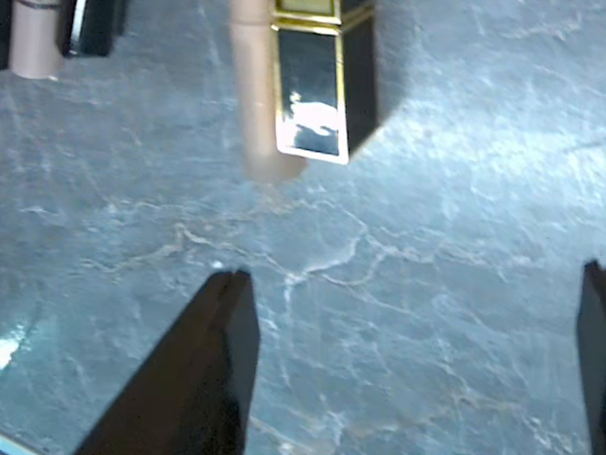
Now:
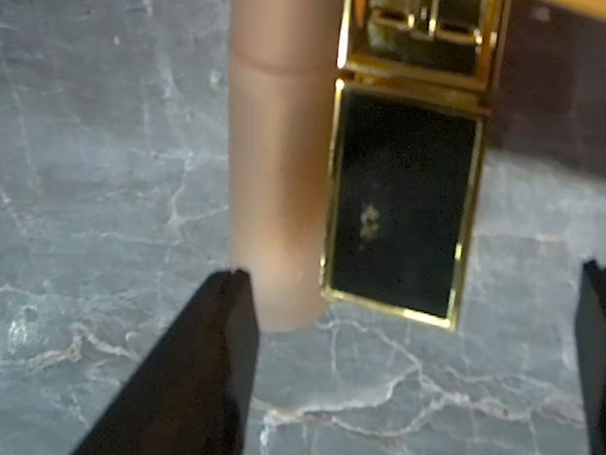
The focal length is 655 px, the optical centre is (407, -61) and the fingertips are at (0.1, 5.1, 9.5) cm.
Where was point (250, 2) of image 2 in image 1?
out of view
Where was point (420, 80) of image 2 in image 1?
[308, 18]
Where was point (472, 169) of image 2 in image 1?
[339, 62]
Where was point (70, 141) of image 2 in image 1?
[169, 100]
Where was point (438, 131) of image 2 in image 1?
[319, 43]
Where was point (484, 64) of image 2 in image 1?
[333, 3]
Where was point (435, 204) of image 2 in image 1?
[325, 85]
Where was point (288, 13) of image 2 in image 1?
out of view
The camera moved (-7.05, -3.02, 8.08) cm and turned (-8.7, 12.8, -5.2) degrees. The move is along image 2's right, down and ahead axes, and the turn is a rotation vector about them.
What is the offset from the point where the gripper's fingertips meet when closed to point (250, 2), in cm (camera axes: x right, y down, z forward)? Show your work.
In image 1: out of view, so can't triangulate
Depth ≈ 10.1 cm
Right of the camera = (x − centre x) × depth ÷ focal length = (250 − 407) × 10.1 ÷ 655 = -2.4 cm
Down from the camera = (y − centre y) × depth ÷ focal length = (2 − (-61)) × 10.1 ÷ 655 = 1.0 cm
From the fingertips = (right, down, depth) − fingertips = (-2.4, 1.0, 10.1) − (0.1, 5.1, 9.5) = (-2.5, -4.1, 0.6) cm
Between the fingers? no
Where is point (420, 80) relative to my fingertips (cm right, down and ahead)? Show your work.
In image 1: (308, 18)
Lens distortion: small
Without the rotation = (308, 18) rotated by (8.7, -12.8, 5.2) degrees = (149, -97)
Disparity in x = 149 − 420 = -271 px
Pixels from centre = 149 − 407 = -258 px
Depth = (focal length × move right − pixels from centre × move ahead) ÷ disparity = (655 × (-7.05) − (-258) × 8.08) ÷ (-271) = (-4617.75 − (-2084.64)) ÷ (-271) = -2533.11 ÷ (-271) = 9.3 cm
Right of the camera = (x − centre x) × depth ÷ focal length = (420 − 407) × 9.3 ÷ 655 = 0.2 cm
Down from the camera = (y − centre y) × depth ÷ focal length = (80 − (-61)) × 9.3 ÷ 655 = 2.0 cm
From the fingertips = (right, down, depth) − fingertips = (0.2, 2.0, 9.3) − (0.1, 5.1, 9.5) = (0.1, -3.1, -0.2) cm
Between the fingers? no
